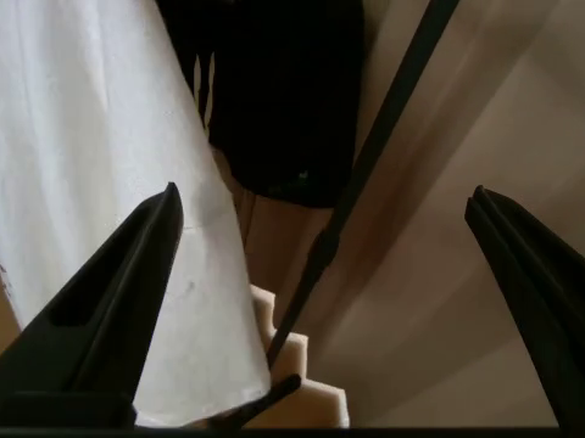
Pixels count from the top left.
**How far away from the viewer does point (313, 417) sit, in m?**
1.081

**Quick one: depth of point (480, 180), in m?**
0.539

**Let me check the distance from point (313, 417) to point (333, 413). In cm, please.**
6.1

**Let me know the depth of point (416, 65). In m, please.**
0.305

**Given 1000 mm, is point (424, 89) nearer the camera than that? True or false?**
True

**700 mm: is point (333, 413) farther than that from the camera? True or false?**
True

